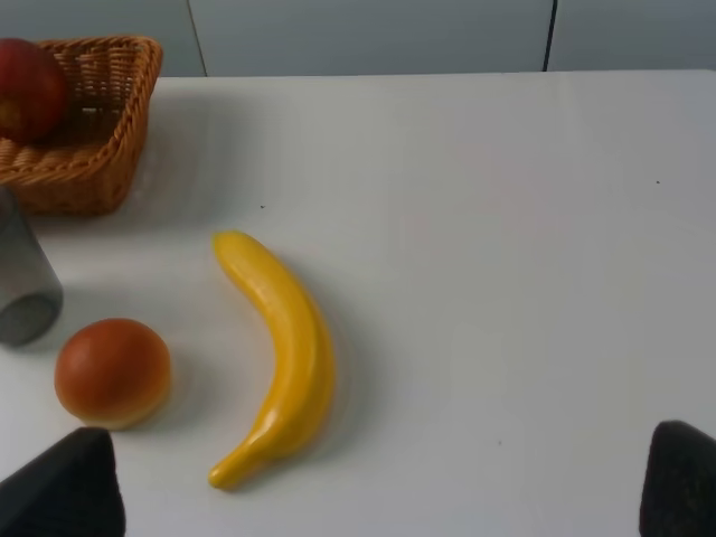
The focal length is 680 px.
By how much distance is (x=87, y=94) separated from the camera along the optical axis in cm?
64.7

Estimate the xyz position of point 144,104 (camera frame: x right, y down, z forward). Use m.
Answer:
(-0.183, -0.140, 0.582)

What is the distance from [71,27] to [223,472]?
0.633 metres

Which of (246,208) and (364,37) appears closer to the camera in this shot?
(246,208)

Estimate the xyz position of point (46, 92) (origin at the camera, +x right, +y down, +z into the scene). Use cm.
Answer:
(-26.6, -15.1, 58.3)

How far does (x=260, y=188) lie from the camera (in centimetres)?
56.8

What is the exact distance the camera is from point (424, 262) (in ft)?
1.657

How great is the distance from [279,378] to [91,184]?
0.229 m

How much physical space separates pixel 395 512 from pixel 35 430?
0.745 feet

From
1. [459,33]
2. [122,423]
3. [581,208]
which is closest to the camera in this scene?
[122,423]

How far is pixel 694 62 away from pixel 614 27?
0.106 metres

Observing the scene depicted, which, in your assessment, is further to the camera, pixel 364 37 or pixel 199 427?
pixel 364 37

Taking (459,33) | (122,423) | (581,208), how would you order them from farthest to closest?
(459,33), (581,208), (122,423)

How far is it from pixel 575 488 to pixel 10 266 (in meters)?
0.367

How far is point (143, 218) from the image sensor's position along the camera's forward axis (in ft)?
1.799

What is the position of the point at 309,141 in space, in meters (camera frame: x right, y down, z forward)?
(-0.046, -0.115, 0.608)

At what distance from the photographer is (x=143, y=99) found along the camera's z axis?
58.1cm

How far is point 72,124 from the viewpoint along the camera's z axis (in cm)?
63.4

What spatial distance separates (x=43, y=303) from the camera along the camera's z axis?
46.7 centimetres

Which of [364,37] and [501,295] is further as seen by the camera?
[364,37]

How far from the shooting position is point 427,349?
17.86 inches

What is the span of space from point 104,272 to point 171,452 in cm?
16.5

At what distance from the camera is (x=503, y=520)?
38.0 cm
